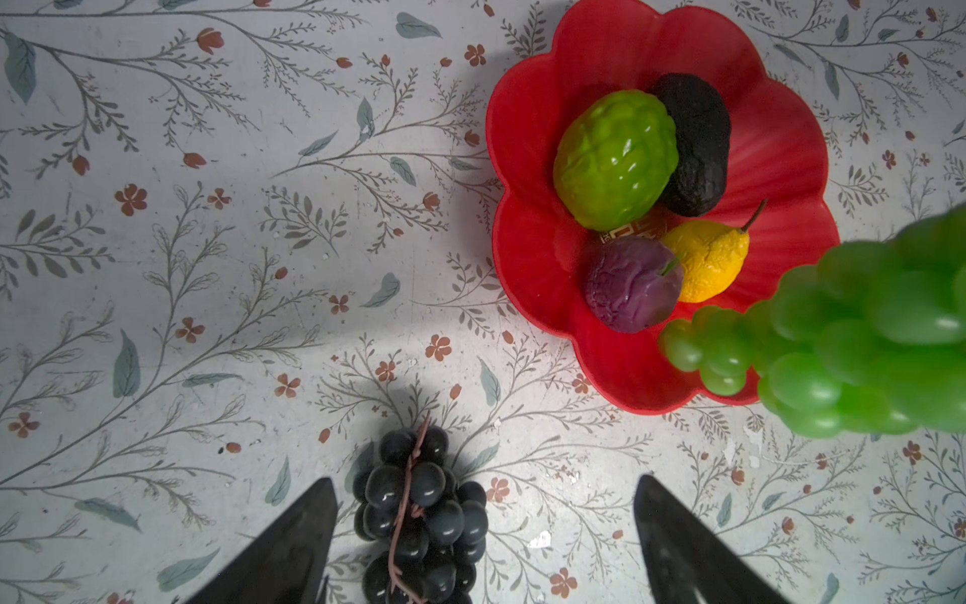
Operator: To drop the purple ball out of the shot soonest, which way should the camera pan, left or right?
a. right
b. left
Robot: b
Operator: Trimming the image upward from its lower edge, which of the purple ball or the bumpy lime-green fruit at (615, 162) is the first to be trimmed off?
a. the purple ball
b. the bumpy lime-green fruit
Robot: a
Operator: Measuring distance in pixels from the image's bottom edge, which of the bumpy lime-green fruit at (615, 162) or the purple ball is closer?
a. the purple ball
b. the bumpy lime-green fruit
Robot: a
